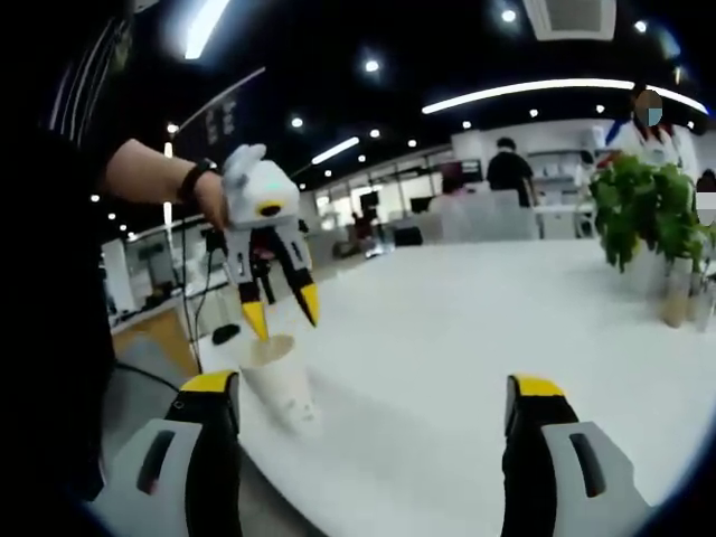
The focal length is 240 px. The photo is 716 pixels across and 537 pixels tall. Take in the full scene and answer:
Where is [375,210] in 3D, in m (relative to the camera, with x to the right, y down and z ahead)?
(0.122, -1.348, 5.073)

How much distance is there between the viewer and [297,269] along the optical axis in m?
0.261

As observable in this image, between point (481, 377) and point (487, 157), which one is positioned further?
point (487, 157)

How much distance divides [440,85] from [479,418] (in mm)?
4084

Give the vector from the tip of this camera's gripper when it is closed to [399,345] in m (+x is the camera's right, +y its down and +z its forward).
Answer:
(0.042, 0.072, 0.274)

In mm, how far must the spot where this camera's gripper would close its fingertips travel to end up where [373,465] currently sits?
146

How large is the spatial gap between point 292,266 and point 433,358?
0.806 ft

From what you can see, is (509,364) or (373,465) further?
(509,364)

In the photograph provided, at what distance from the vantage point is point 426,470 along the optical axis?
16.0cm

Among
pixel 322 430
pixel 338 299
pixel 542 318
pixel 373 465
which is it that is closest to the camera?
pixel 373 465

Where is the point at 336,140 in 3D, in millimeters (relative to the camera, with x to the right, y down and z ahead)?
(-690, -2717, 4311)

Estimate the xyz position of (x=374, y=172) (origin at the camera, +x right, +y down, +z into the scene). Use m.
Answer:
(0.111, -2.492, 5.572)

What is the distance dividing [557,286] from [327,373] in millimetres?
542

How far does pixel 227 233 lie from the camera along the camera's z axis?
22.4cm

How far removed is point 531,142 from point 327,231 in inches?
199.21

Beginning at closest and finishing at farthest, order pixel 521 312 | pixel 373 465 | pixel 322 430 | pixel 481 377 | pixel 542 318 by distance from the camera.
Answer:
pixel 373 465
pixel 322 430
pixel 481 377
pixel 542 318
pixel 521 312

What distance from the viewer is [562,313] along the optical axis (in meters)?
0.335

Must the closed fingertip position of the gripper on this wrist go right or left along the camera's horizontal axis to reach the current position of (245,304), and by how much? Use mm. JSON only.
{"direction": "left", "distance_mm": 137}

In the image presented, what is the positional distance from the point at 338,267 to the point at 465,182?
3173 millimetres

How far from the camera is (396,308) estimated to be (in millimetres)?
566

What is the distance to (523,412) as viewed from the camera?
6.3 cm

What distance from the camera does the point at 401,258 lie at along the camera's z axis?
1.112 metres

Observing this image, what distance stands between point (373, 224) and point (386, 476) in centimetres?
563.3

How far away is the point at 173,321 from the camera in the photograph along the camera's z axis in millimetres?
1432

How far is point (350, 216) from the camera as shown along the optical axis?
571.8cm

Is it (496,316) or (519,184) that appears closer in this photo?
(496,316)

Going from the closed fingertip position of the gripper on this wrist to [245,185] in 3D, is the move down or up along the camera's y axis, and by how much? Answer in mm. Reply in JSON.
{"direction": "up", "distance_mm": 137}
